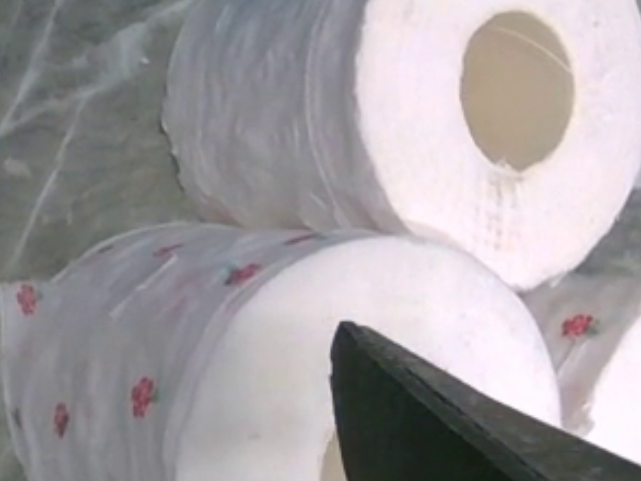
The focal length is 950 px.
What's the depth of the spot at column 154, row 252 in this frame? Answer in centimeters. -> 26 cm
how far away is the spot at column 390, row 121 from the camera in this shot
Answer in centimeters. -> 24 cm
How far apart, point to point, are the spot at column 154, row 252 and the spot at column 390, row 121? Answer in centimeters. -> 7 cm
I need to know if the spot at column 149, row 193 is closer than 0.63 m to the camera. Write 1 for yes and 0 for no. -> 1
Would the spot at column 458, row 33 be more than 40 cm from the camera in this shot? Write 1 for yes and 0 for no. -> 0
